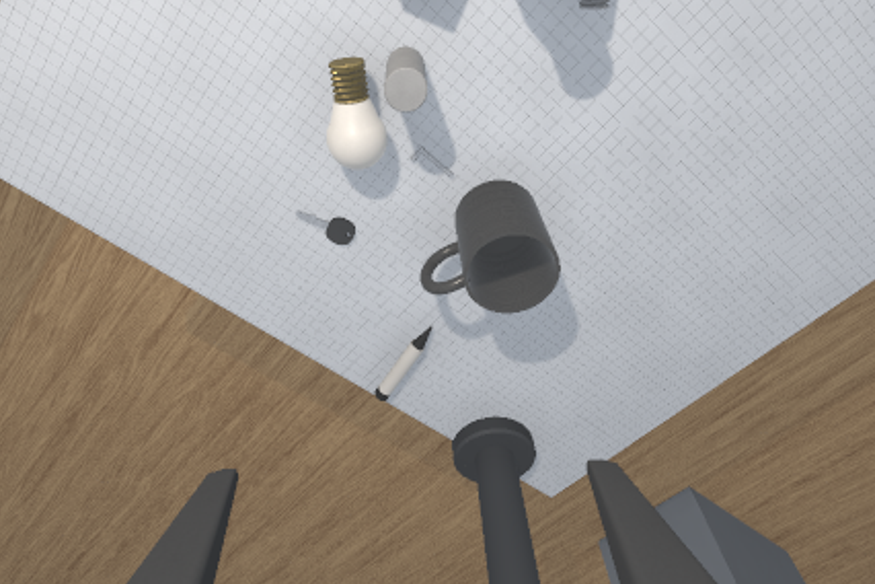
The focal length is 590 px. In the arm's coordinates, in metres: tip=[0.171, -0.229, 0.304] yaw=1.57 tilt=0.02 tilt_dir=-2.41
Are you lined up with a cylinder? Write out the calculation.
Cylinder: pixel (405, 81)
Going straight down, the gripper lands at: (406, 102)
Error right in the picture ≈ -0.001 m
Error up in the picture ≈ 0.014 m
Picture right, in the arm's axes = (cos(yaw), sin(yaw)) = (cos(1.57), sin(1.57)) = (0.001, 1.000)
Picture up, in the arm's axes = (-sin(yaw), cos(yaw)) = (-1.000, 0.001)
Move = error right × picture right + error up × picture up = -0.001 × (0.001, 1.000) + 0.014 × (-1.000, 0.001) = (-0.014, -0.001) m
Target = tip + move = (0.171, -0.229) + (-0.014, -0.001) = (0.157, -0.230) m
Length of the move = √((-0.014)² + (-0.001)²) = 0.014 m
Lined up (within 0.02 m)? 0.014 < 0.02, so yes
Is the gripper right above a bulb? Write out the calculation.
Bulb: pixel (354, 118)
Going straight down, the gripper lands at: (406, 102)
Error right in the picture ≈ -0.037 m
Error up in the picture ≈ -0.017 m
Picture right, in the arm's axes = (cos(yaw), sin(yaw)) = (cos(1.57), sin(1.57)) = (0.001, 1.000)
Picture up, in the arm's axes = (-sin(yaw), cos(yaw)) = (-1.000, 0.001)
Move = error right × picture right + error up × picture up = -0.037 × (0.001, 1.000) + (-0.017) × (-1.000, 0.001) = (0.017, -0.037) m
Target = tip + move = (0.171, -0.229) + (0.017, -0.037) = (0.188, -0.266) m
Length of the move = √(0.017² + (-0.037)²) = 0.041 m
Lined up (within 0.02 m)? 0.041 ≥ 0.02, so no
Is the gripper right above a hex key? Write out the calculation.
Hex key: pixel (432, 159)
Going straight down, the gripper lands at: (406, 102)
Error right in the picture ≈ 0.019 m
Error up in the picture ≈ -0.062 m
Picture right, in the arm's axes = (cos(yaw), sin(yaw)) = (cos(1.57), sin(1.57)) = (0.001, 1.000)
Picture up, in the arm's axes = (-sin(yaw), cos(yaw)) = (-1.000, 0.001)
Move = error right × picture right + error up × picture up = 0.019 × (0.001, 1.000) + (-0.062) × (-1.000, 0.001) = (0.062, 0.019) m
Target = tip + move = (0.171, -0.229) + (0.062, 0.019) = (0.233, -0.210) m
Length of the move = √(0.062² + 0.019²) = 0.065 m
Lined up (within 0.02 m)? 0.065 ≥ 0.02, so no
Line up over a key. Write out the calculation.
Key: pixel (333, 227)
Going straight down, the gripper lands at: (406, 102)
Error right in the picture ≈ -0.065 m
Error up in the picture ≈ -0.120 m
Picture right, in the arm's axes = (cos(yaw), sin(yaw)) = (cos(1.57), sin(1.57)) = (0.001, 1.000)
Picture up, in the arm's axes = (-sin(yaw), cos(yaw)) = (-1.000, 0.001)
Move = error right × picture right + error up × picture up = -0.065 × (0.001, 1.000) + (-0.120) × (-1.000, 0.001) = (0.120, -0.065) m
Target = tip + move = (0.171, -0.229) + (0.120, -0.065) = (0.291, -0.294) m
Length of the move = √(0.120² + (-0.065)²) = 0.136 m
Lined up before moving (within 0.02 m)? 0.136 ≥ 0.02, so no
